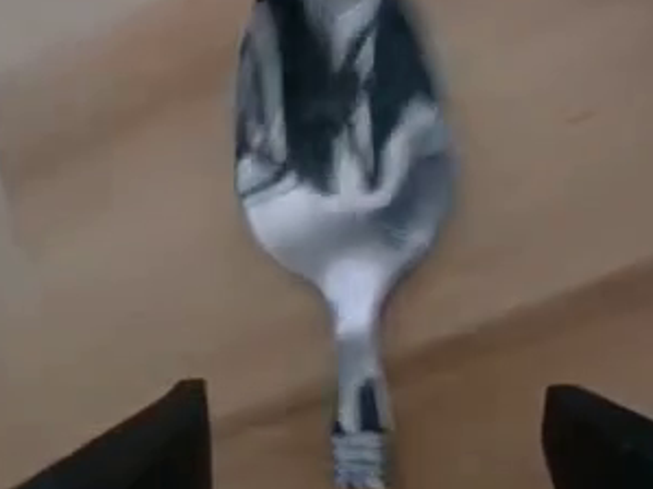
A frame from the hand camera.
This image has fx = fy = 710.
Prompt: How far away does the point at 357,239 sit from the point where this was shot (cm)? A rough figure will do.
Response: 13cm.

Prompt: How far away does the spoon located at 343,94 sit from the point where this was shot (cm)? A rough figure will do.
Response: 14cm.

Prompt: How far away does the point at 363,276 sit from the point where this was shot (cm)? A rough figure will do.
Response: 13cm.

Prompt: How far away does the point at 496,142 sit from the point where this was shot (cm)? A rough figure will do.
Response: 14cm.

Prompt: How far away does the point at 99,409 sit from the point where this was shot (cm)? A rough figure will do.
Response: 14cm.

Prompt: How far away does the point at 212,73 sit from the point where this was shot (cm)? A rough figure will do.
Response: 15cm.

